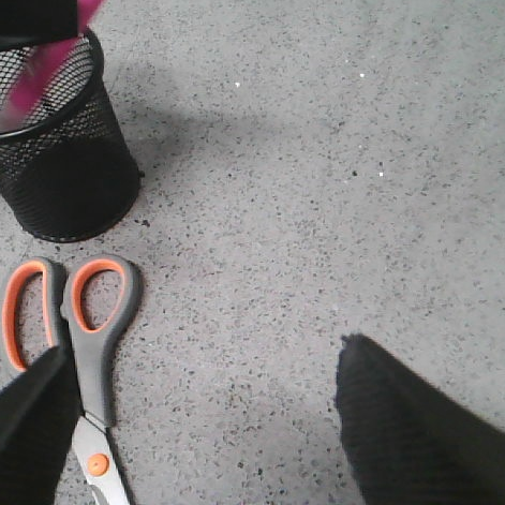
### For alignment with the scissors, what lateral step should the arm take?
left by 6.0 cm

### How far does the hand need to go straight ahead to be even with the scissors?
13.5 cm

